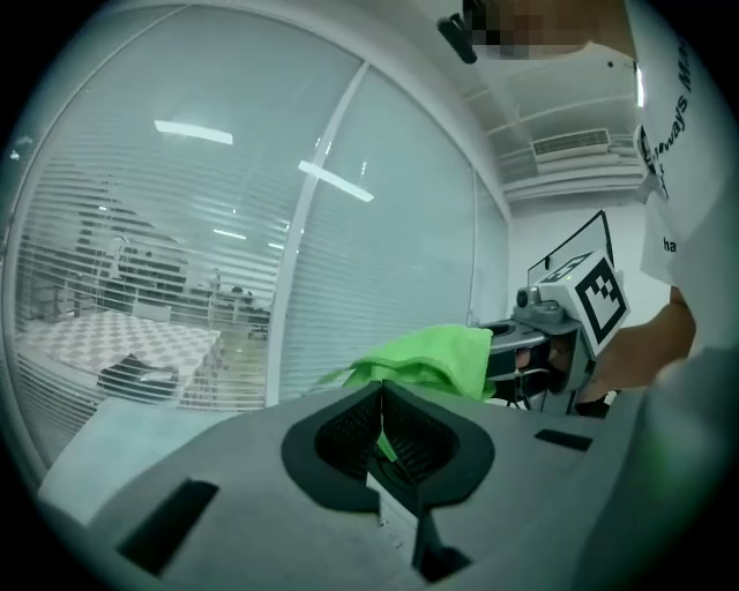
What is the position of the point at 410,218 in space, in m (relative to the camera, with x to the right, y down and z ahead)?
(0.150, -0.332, 0.716)

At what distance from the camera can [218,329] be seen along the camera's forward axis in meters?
0.340

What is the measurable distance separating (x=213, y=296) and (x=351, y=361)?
460 mm

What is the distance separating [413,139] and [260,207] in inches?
32.83

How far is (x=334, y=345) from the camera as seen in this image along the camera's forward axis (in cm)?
54.3

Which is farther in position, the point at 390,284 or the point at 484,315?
the point at 484,315

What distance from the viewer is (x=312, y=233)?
0.478 m

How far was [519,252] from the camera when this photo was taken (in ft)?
5.747

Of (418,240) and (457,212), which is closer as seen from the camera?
(418,240)

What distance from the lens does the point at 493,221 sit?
1.399 m

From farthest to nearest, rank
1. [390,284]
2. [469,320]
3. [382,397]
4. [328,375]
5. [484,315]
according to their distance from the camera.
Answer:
1. [484,315]
2. [469,320]
3. [390,284]
4. [328,375]
5. [382,397]

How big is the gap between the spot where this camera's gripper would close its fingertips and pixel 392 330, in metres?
0.587

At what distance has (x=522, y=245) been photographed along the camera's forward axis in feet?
5.682

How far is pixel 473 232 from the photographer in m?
1.110

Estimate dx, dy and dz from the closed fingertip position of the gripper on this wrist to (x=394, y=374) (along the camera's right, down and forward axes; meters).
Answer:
(0.005, 0.004, 0.009)

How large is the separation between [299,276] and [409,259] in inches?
17.66

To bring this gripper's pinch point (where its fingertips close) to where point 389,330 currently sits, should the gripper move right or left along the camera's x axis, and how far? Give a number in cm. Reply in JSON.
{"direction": "right", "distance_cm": 4.6}

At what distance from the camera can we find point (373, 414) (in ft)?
0.288

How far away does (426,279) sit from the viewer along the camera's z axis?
0.799 meters

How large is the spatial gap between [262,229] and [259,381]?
0.405m

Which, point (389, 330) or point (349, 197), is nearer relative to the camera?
point (349, 197)

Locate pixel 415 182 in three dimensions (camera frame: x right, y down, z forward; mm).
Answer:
(183, -526, 726)

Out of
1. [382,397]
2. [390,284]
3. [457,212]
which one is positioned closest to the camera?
[382,397]

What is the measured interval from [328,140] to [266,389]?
0.793m

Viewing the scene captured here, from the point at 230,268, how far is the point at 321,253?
250 mm

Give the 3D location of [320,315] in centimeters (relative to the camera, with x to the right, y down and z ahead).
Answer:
(-16.8, 6.3, 51.2)

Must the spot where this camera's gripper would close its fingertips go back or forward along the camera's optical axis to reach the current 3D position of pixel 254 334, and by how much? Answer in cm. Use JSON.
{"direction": "forward", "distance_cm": 28.1}
